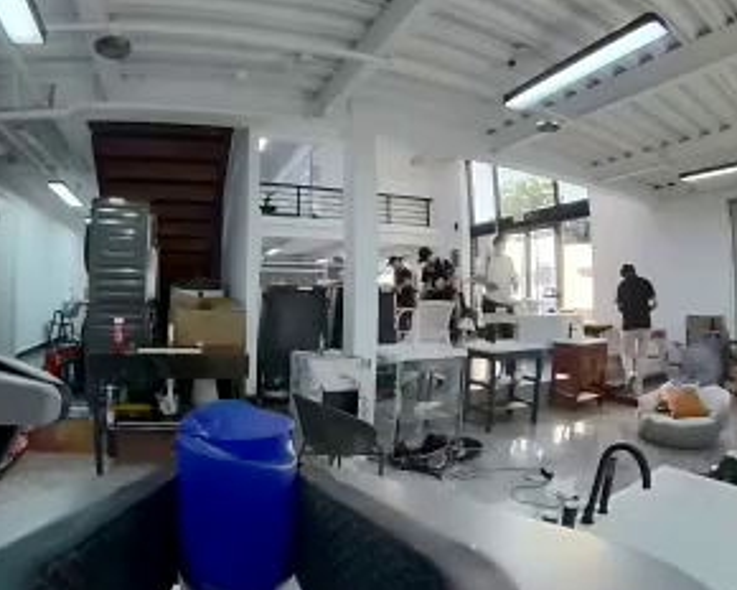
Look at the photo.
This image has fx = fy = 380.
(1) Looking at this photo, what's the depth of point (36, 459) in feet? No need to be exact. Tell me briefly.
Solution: 6 feet, roughly.
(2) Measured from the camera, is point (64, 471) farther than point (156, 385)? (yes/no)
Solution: No
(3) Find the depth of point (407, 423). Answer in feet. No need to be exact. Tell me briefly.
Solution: Estimated at 12 feet.
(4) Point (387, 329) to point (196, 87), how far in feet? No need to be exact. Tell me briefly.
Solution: Roughly 9 feet in a straight line.
